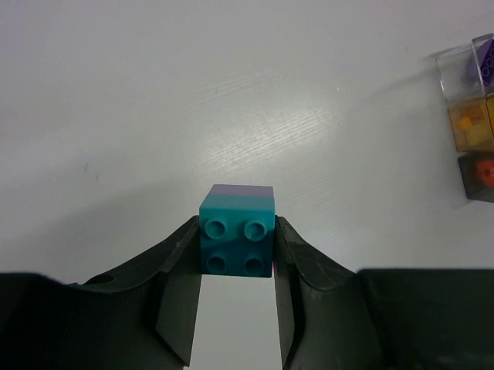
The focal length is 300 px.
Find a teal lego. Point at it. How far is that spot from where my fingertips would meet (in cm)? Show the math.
Where the fingertips would meet: pixel (237, 222), depth ≈ 14.9 cm
Teal lego: pixel (235, 217), depth ≈ 12.2 cm
Forward = object depth − fingertip depth = 12.2 − 14.9 = -2.7 cm
Right of the fingertips ≈ 0.1 cm
Down from the fingertips ≈ -0.5 cm
Straight-line distance = √(forward² + right² + down²) = √((-2.7)² + 0.1² + (-0.5)²) = 2.7 cm
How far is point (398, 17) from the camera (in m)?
0.437
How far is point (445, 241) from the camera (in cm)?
48.7
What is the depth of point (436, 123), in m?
0.466
